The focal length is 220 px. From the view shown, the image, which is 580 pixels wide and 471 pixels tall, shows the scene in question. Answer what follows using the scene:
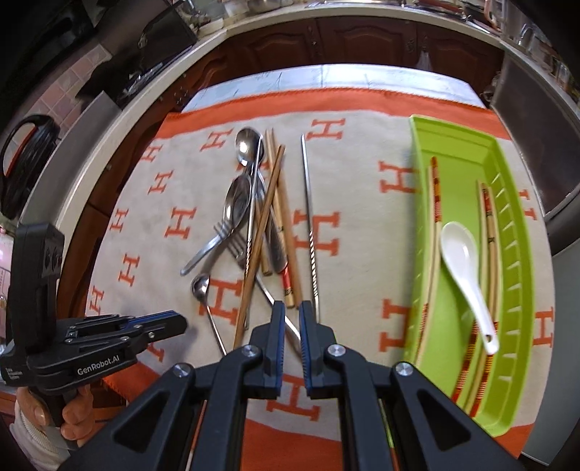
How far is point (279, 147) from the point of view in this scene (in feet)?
0.82

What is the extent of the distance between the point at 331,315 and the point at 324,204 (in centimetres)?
10.6

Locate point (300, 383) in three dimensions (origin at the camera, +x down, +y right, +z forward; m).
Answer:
(0.110, 0.008, 0.158)

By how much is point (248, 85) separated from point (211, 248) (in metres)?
0.39

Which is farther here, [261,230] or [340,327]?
[261,230]

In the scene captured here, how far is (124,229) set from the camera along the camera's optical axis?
0.946 feet

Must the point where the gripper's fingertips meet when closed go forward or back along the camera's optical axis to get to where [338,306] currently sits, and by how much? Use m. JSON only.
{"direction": "forward", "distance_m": 0.047}

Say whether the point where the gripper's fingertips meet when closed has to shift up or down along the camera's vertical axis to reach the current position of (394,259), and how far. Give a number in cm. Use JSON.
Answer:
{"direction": "up", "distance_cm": 2.8}

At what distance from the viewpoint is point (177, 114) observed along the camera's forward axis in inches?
14.81

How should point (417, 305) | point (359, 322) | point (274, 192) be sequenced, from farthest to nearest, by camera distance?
point (274, 192), point (359, 322), point (417, 305)

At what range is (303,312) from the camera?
10.9cm

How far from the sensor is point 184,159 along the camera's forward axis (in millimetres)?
308

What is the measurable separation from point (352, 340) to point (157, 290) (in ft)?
0.72

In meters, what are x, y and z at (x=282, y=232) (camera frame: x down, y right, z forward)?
(-0.016, -0.008, 0.210)

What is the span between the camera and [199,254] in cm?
21.6

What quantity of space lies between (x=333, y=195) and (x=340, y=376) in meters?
0.18

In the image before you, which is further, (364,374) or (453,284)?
(453,284)

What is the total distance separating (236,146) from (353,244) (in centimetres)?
19.5

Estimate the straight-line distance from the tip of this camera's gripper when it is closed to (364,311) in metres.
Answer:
0.07

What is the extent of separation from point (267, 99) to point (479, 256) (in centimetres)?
37.9

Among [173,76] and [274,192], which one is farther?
[173,76]

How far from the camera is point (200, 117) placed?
1.161 feet

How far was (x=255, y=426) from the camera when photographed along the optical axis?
149 millimetres

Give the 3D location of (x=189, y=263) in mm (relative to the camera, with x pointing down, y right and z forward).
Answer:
(15, -108, 220)

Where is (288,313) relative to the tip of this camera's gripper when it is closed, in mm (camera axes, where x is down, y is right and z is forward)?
(19, -3, 54)

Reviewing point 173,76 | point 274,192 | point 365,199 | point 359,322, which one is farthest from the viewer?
point 173,76

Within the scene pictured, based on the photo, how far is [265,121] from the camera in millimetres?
291
